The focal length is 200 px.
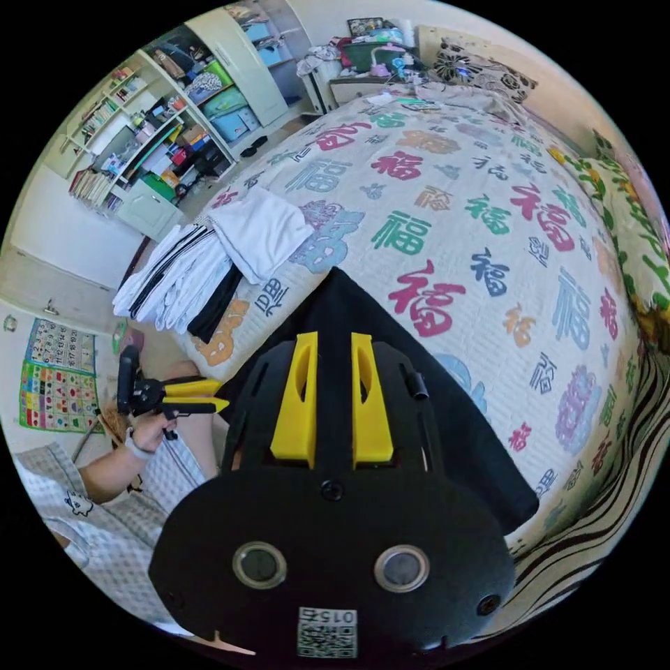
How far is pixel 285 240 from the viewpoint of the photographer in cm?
34.9

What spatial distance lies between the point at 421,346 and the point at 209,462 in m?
0.455

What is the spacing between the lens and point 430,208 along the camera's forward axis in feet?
1.025

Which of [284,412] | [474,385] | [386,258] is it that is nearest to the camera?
[284,412]

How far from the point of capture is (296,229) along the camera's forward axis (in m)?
0.353

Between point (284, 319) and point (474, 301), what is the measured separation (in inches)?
13.05

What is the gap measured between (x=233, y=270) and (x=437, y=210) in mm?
446

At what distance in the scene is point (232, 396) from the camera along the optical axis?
1.112 feet

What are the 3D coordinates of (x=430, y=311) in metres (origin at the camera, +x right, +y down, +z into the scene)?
(0.154, -0.045, 0.285)

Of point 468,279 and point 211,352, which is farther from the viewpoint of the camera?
point 211,352

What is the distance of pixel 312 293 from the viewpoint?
1.113 ft

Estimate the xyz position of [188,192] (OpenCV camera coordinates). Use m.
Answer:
(-1.688, -1.710, 1.504)

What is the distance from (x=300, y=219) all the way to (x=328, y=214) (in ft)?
0.200

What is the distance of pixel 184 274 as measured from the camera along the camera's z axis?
332 millimetres

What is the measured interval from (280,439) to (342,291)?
0.283m

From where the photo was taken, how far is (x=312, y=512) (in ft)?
0.129

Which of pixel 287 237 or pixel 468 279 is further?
pixel 287 237

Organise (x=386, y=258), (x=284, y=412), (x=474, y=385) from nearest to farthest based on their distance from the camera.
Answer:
1. (x=284, y=412)
2. (x=474, y=385)
3. (x=386, y=258)

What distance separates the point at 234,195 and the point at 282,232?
0.341 m

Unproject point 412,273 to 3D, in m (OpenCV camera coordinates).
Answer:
(0.134, -0.111, 0.302)

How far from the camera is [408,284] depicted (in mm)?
301

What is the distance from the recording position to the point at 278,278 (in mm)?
368

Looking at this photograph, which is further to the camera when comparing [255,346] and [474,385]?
[255,346]
